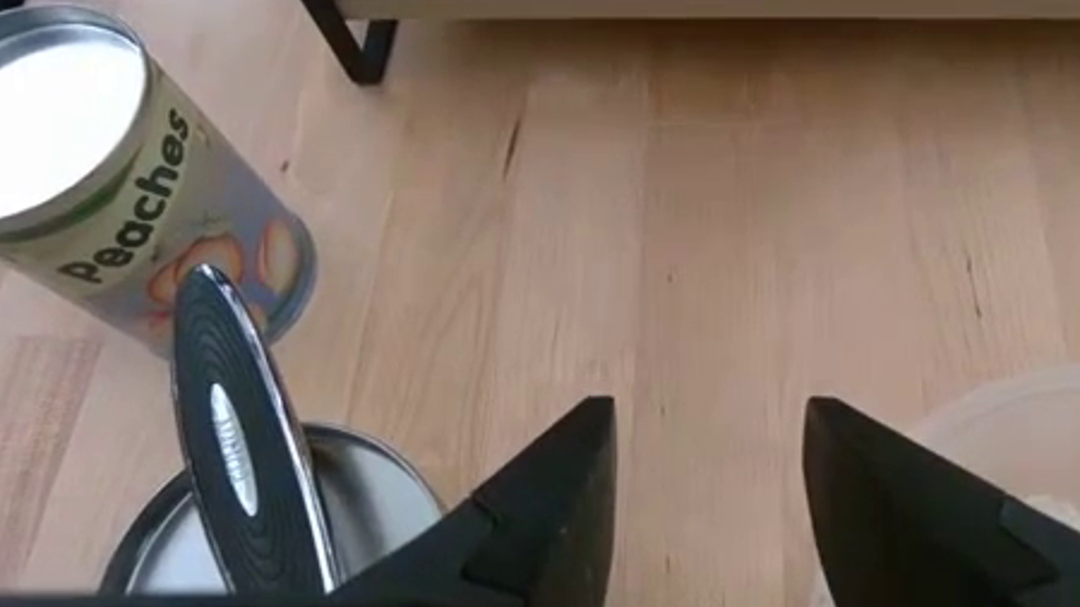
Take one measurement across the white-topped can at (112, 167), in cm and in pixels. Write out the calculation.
Actual span ≈ 6.4 cm
Opposite edges: (47, 286), (164, 74)
Span in the image = √((164 − 47)² + (286 − 74)²) = 242 px
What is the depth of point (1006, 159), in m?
0.281
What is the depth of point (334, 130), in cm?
30.2
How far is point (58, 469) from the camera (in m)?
0.252
